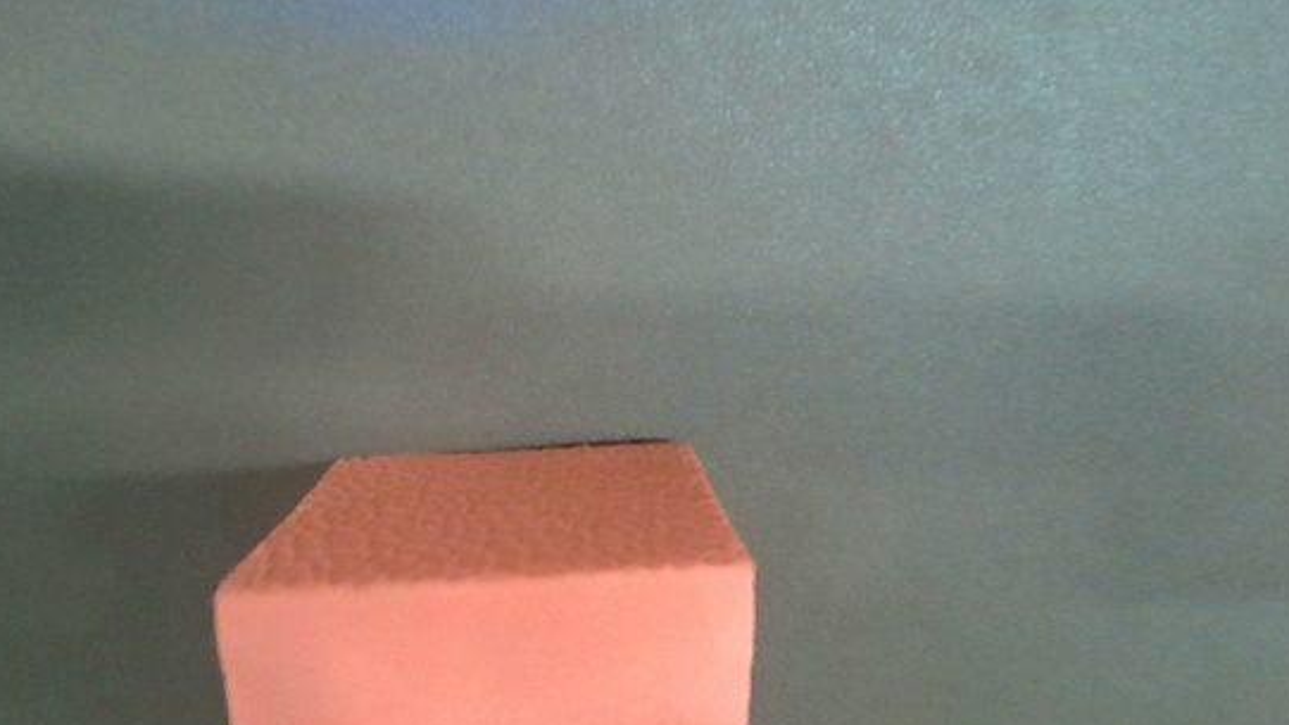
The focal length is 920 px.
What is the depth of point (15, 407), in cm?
15.0
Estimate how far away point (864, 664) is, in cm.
17.8
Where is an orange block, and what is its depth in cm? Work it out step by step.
Pixel: (488, 650)
Edges: (229, 713), (747, 713)
Size in the image = 747 - 229 = 518 px
True size ≈ 5.8 cm
Distance from the camera = focal length · true size / size in the image = 920 · 5.8 / 518 = 10.3 cm
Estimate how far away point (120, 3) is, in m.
0.14
